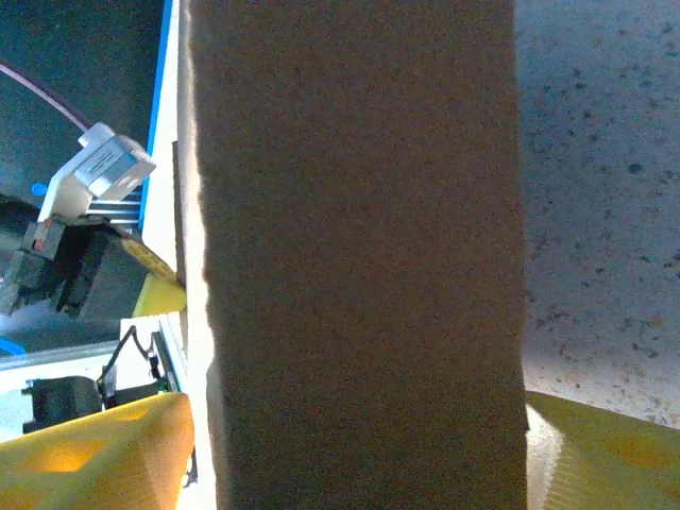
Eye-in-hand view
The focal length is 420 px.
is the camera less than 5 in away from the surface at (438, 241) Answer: yes
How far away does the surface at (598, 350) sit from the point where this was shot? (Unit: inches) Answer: 5.1 in
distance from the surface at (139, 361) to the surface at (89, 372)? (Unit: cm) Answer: 23.2 cm
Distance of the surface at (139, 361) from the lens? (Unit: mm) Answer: 600 mm
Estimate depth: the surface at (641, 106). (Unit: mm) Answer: 118 mm
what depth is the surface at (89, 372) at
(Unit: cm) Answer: 75.1 cm
